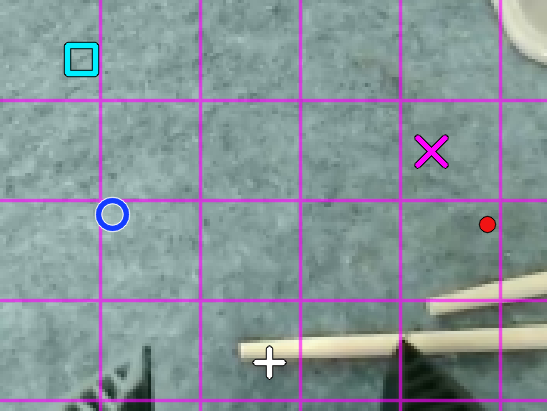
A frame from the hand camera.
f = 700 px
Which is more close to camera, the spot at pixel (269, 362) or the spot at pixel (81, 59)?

The spot at pixel (269, 362).

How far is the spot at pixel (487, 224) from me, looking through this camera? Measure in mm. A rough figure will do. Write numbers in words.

One hundred seventy millimetres.

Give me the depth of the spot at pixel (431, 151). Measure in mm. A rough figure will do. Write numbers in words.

One hundred seventy-seven millimetres.

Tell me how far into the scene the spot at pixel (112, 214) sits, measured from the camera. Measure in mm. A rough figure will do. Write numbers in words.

One hundred sixty-eight millimetres.

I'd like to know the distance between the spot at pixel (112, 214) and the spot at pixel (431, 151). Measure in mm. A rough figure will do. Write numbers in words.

Seventy-nine millimetres.

